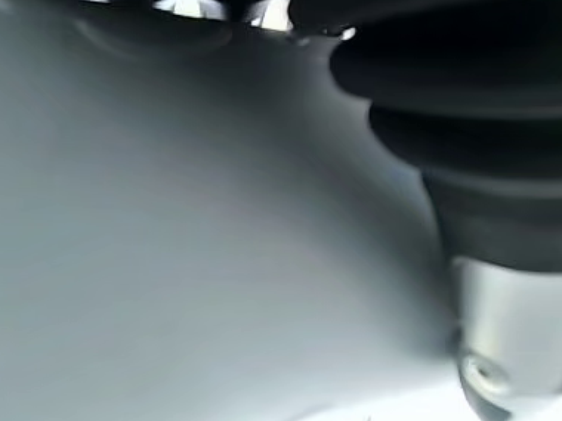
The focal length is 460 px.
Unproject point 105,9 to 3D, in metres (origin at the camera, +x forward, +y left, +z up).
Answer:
(0.077, 0.030, 0.035)

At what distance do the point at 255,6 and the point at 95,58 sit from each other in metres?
0.03

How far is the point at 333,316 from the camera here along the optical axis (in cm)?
8.4

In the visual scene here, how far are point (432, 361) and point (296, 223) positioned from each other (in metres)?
0.04

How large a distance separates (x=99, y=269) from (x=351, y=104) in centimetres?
5.5

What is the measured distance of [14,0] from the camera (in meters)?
0.07

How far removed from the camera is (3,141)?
66 millimetres

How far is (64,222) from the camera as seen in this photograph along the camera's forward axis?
0.07m

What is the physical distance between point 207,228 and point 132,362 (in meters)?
0.03

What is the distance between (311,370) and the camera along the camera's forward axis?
8.2cm

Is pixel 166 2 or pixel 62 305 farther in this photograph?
pixel 166 2

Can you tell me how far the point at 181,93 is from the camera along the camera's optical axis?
0.261 ft

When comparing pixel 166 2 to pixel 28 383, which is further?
pixel 166 2

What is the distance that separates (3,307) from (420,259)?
7.4 centimetres

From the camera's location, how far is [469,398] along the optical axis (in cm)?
9.9

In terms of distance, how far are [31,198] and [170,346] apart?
3.2cm

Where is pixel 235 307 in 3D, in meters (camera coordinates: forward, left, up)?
(0.076, 0.008, -0.016)

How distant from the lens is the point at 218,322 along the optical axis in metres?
0.07

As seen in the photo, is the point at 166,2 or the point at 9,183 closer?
the point at 9,183

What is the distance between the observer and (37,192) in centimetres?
6.6

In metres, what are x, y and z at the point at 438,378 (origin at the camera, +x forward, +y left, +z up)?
(0.091, -0.029, -0.032)
